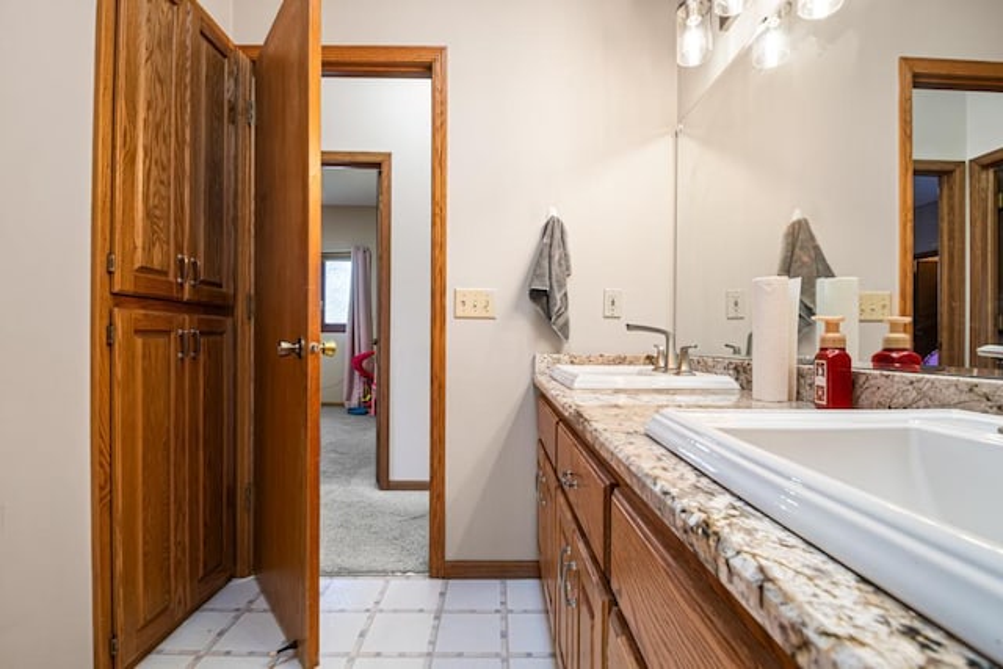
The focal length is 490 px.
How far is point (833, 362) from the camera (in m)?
0.933
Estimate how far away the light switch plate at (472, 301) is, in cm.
191.7
